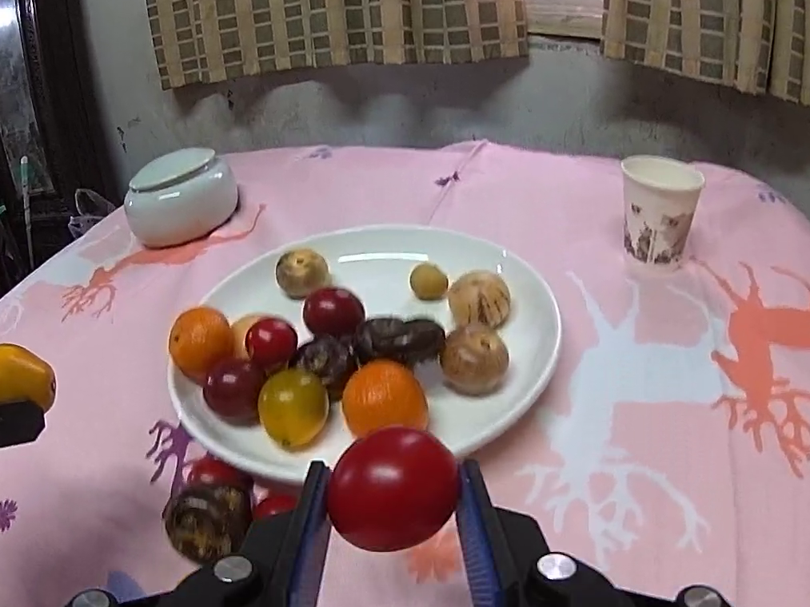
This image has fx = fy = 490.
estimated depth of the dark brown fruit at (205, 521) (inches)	8.3
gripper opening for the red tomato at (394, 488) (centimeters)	3.1
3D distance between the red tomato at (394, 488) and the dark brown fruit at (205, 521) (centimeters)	14.7
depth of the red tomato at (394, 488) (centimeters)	10.6
